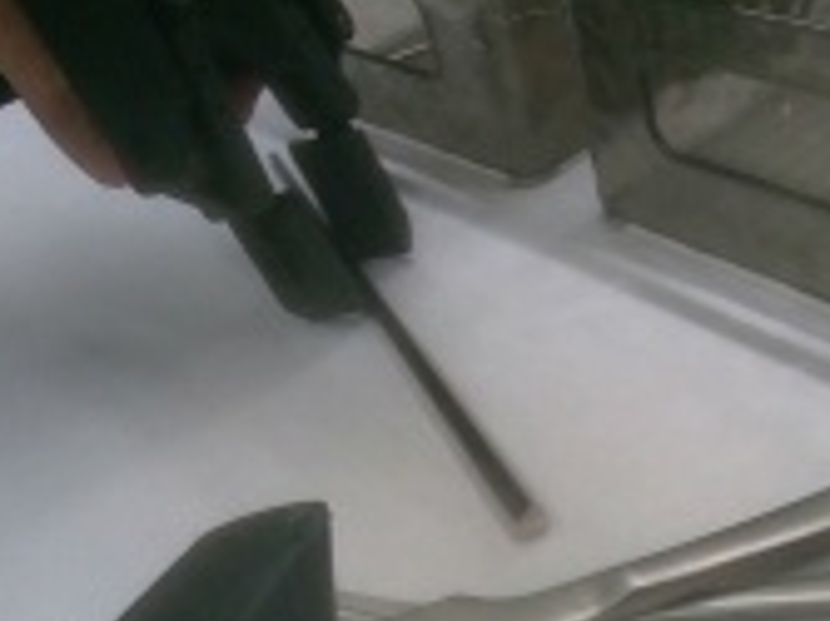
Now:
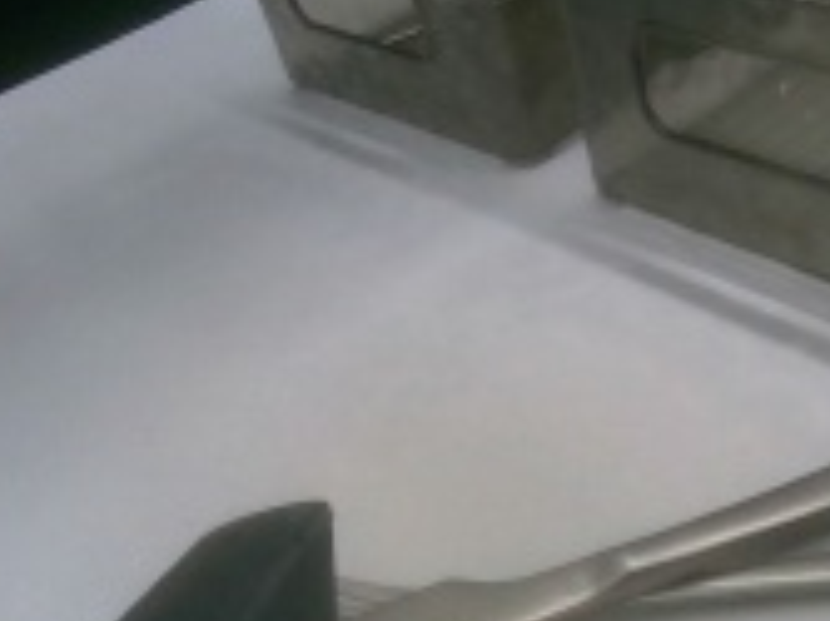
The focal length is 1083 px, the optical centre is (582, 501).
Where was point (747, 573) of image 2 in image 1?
[751, 593]
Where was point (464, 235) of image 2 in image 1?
[470, 252]
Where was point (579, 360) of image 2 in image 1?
[583, 377]
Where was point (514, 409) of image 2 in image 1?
[519, 426]
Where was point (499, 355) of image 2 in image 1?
[504, 371]
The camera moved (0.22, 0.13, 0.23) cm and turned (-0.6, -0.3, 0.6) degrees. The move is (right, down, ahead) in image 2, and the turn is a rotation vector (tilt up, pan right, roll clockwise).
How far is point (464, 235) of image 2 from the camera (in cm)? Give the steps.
In image 1: (470, 252)
Lens distortion: small
Corrected for the turn = (470, 252) rotated by (0.6, 0.3, -0.6) degrees = (473, 241)
Disparity in x = 473 - 464 = 9 px, too small to triangulate
Depth ≈ 33.6 cm
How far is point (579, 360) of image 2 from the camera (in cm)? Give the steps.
In image 1: (583, 377)
Lens distortion: small
Corrected for the turn = (583, 377) rotated by (0.6, 0.3, -0.6) degrees = (587, 365)
Disparity in x = 587 - 579 = 8 px, too small to triangulate
Depth ≈ 28.4 cm
